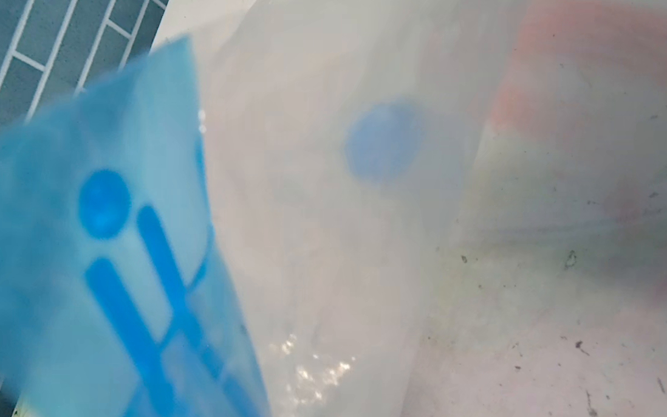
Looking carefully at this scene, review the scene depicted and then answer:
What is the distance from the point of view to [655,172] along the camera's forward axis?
210 millimetres

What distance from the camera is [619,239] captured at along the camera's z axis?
0.209m

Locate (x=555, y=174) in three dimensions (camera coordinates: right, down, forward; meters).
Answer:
(0.110, -0.016, 0.230)

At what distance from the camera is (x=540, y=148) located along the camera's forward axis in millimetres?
238

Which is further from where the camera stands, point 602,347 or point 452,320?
point 452,320

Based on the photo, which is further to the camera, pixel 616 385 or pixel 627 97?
pixel 627 97

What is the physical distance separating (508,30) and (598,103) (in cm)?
6.7

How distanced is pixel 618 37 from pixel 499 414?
0.186 m

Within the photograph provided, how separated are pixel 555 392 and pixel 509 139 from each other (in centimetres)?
12.2

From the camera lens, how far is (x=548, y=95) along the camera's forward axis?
24.4cm

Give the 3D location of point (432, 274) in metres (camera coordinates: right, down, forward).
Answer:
(0.054, 0.036, 0.247)

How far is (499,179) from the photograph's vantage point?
0.244 meters

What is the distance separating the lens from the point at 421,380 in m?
0.233

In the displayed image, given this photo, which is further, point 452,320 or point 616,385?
point 452,320

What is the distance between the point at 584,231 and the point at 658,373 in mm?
61

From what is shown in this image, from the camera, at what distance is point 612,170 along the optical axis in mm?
218

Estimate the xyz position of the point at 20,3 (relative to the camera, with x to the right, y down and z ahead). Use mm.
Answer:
(-354, -216, 416)

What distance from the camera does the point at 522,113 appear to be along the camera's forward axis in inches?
9.77

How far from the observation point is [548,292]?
0.710 feet

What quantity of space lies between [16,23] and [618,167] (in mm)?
559

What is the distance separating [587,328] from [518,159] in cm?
8.5
